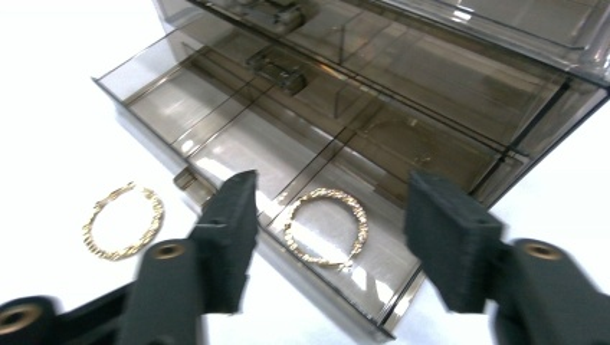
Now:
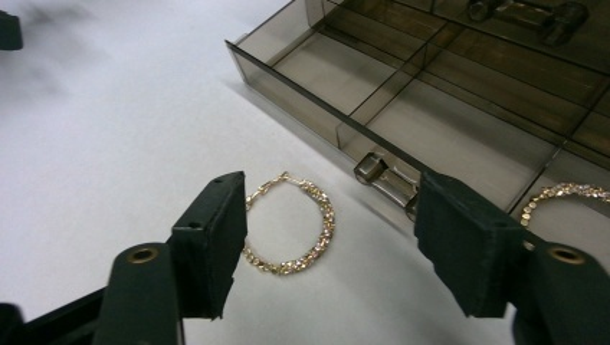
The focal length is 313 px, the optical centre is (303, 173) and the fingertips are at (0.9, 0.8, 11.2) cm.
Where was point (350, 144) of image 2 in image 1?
[178, 162]
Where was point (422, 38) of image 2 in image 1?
[243, 79]
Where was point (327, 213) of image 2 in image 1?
[157, 211]
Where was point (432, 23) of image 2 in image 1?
[246, 71]
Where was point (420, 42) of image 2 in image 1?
[243, 82]
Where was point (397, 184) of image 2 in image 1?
[199, 191]
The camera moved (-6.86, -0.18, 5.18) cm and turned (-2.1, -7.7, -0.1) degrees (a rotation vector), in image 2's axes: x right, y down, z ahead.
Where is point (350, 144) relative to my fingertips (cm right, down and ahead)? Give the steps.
Match in image 1: (178, 162)
Lens distortion: small
With the camera's turn undone = (178, 162) rotated by (2.1, 7.7, 0.1) degrees = (224, 151)
Disparity in x = 224 - 350 = -126 px
Pixels from centre = 224 - 303 = -79 px
Depth = (focal length × move right - pixels from centre × move ahead) / disparity = (313 × (-6.86) - (-79) × 5.18) / (-126) = (-2147.18 - (-409.22)) / (-126) = -1737.96 / (-126) = 13.8 cm
Right of the camera = (x - centre x) × depth / focal length = (350 - 303) × 13.8 / 313 = 2.1 cm
Down from the camera = (y - centre y) × depth / focal length = (144 - 173) × 13.8 / 313 = -1.3 cm
From the fingertips = (right, down, depth) - fingertips = (2.1, -1.3, 13.8) - (0.9, 0.8, 11.2) = (1.2, -2.1, 2.6) cm
Between the fingers? no
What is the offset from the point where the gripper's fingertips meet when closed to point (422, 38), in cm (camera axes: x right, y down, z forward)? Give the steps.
Match in image 1: (243, 79)
Lens distortion: small
With the camera's turn undone = (243, 79) rotated by (2.1, 7.7, 0.1) degrees = (285, 68)
Disparity in x = 285 - 422 = -137 px
Pixels from centre = 285 - 303 = -18 px
Depth = (focal length × move right - pixels from centre × move ahead) / disparity = (313 × (-6.86) - (-18) × 5.18) / (-137) = (-2147.18 - (-93.24)) / (-137) = -2053.94 / (-137) = 15.0 cm
Right of the camera = (x - centre x) × depth / focal length = (422 - 303) × 15.0 / 313 = 5.7 cm
Down from the camera = (y - centre y) × depth / focal length = (38 - 173) × 15.0 / 313 = -6.5 cm
From the fingertips = (right, down, depth) - fingertips = (5.7, -6.5, 15.0) - (0.9, 0.8, 11.2) = (4.8, -7.3, 3.8) cm
Between the fingers? no
